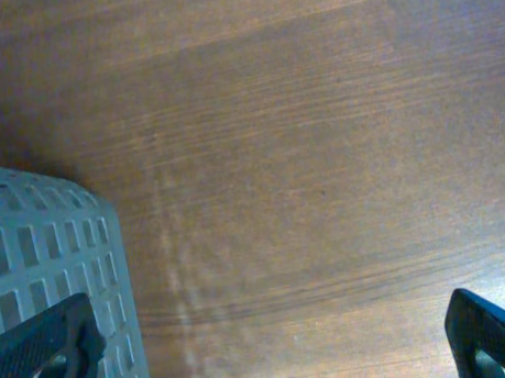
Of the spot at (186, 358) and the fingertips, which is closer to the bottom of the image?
The spot at (186, 358).

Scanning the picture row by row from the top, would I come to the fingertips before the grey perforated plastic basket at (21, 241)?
No.

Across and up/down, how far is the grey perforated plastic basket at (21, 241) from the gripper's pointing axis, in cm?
15.2 cm left; 5.2 cm down.

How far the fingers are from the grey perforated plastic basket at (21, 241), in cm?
~19.3 cm.

